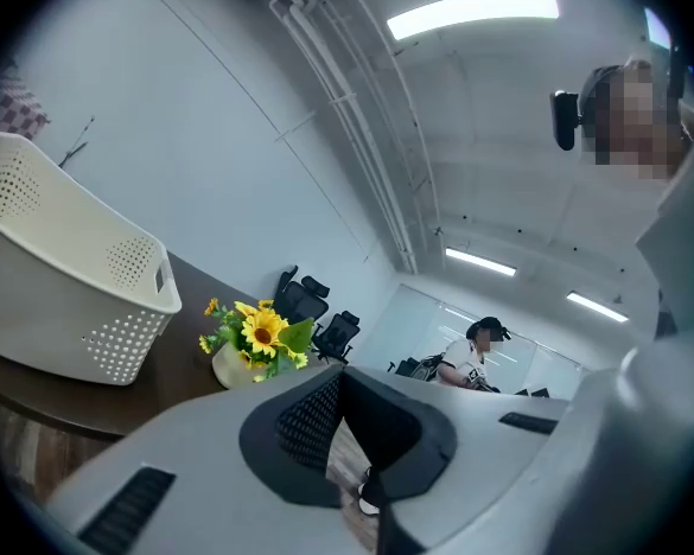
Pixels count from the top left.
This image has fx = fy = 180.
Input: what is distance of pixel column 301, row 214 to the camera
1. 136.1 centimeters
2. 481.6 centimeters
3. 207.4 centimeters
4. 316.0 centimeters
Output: 3. 207.4 centimeters
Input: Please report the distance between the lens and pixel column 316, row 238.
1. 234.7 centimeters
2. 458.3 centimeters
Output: 1. 234.7 centimeters
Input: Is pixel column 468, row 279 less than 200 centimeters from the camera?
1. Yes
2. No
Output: 2. No
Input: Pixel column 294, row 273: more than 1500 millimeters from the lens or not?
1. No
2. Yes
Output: 2. Yes
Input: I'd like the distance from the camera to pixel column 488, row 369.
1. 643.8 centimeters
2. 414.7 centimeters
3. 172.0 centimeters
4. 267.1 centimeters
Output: 4. 267.1 centimeters
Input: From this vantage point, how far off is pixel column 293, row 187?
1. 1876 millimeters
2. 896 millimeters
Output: 1. 1876 millimeters
